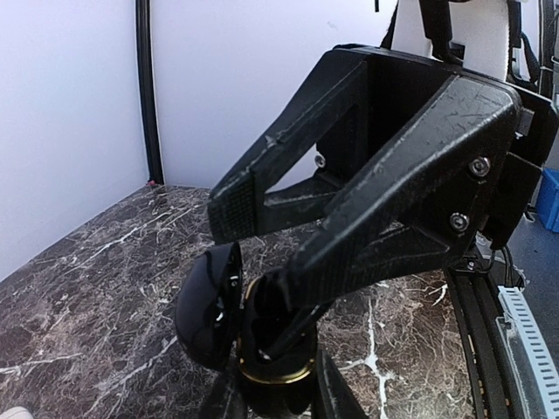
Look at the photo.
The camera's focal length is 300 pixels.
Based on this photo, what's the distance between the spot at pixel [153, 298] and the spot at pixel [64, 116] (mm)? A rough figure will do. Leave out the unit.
451
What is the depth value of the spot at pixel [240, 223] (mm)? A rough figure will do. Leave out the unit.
84
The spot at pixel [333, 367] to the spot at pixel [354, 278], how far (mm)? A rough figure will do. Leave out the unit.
33
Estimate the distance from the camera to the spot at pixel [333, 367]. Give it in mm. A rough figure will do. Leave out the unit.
80
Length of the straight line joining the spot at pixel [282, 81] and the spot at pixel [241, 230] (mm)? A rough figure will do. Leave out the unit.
647
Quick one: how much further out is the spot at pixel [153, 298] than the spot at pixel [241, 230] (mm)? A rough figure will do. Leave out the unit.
287
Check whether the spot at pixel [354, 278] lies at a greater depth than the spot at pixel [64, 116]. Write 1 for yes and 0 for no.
0
